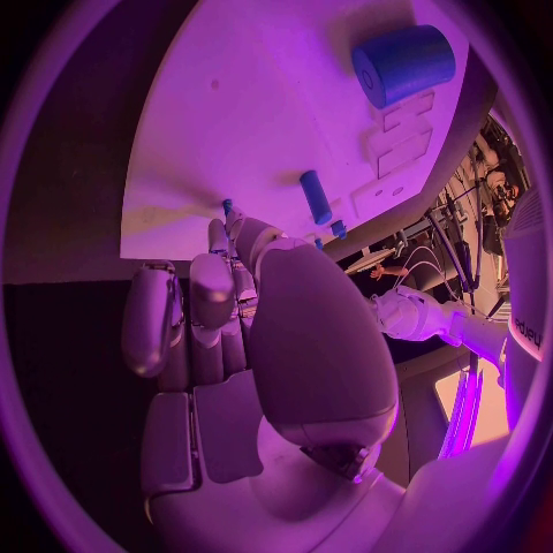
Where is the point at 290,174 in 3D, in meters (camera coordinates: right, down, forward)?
(0.017, -0.076, 0.134)

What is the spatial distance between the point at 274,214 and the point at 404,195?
10.72 inches

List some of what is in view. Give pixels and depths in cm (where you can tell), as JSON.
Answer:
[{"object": "board", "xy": [254, 128], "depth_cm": 8.5}, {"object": "cylinder", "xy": [404, 63]}]

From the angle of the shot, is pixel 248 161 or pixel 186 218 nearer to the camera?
pixel 248 161

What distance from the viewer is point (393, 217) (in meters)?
0.352

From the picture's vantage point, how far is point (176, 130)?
6.6 centimetres

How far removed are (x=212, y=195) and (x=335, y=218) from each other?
0.196 m

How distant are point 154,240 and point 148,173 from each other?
0.281 feet

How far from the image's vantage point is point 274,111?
0.252 feet

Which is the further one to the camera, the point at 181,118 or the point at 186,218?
the point at 186,218

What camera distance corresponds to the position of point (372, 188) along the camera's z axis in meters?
0.179

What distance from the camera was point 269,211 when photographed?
17.9cm

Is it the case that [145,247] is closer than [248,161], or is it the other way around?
[248,161]

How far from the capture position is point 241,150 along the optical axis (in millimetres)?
97

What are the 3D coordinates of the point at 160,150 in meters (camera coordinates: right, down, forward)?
(-0.071, -0.064, 0.071)

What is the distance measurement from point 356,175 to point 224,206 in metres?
0.155

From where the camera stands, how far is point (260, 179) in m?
0.129

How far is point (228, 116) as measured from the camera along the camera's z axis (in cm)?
7.2
